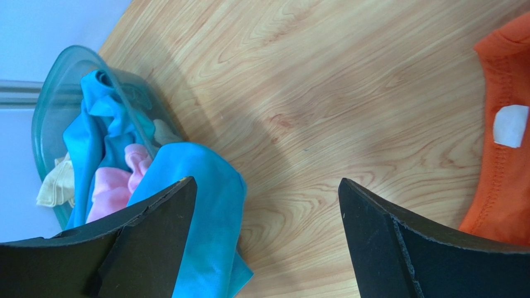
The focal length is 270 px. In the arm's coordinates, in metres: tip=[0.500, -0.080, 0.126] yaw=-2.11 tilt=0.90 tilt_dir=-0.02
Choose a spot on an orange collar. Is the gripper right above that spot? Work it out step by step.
Orange collar: pixel (504, 173)
Going straight down, the gripper lands at: (332, 159)
Gap right in the picture ≈ 0.119 m
Gap up in the picture ≈ 0.001 m
Picture right, in the arm's axes = (cos(yaw), sin(yaw)) = (cos(-2.11), sin(-2.11)) = (-0.513, -0.858)
Picture up, in the arm's axes = (-sin(yaw), cos(yaw)) = (0.858, -0.513)
Move = gap right × picture right + gap up × picture up = 0.119 × (-0.513, -0.858) + 0.001 × (0.858, -0.513) = (-0.060, -0.103) m
Goal = tip + move = (0.500, -0.080) + (-0.060, -0.103) = (0.440, -0.183) m
Length of the move = √((-0.060)² + (-0.103)²) = 0.119 m
Lined up (within 0.02 m)? 0.119 ≥ 0.02, so no
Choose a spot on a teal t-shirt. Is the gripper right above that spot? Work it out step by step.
Teal t-shirt: pixel (205, 205)
Going straight down, the gripper lands at: (332, 159)
Gap right in the picture ≈ -0.057 m
Gap up in the picture ≈ -0.025 m
Picture right, in the arm's axes = (cos(yaw), sin(yaw)) = (cos(-2.11), sin(-2.11)) = (-0.513, -0.858)
Picture up, in the arm's axes = (-sin(yaw), cos(yaw)) = (0.858, -0.513)
Move = gap right × picture right + gap up × picture up = -0.057 × (-0.513, -0.858) + (-0.025) × (0.858, -0.513) = (0.008, 0.062) m
Goal = tip + move = (0.500, -0.080) + (0.008, 0.062) = (0.508, -0.018) m
Length of the move = √(0.008² + 0.062²) = 0.063 m
Lined up (within 0.02 m)? 0.063 ≥ 0.02, so no
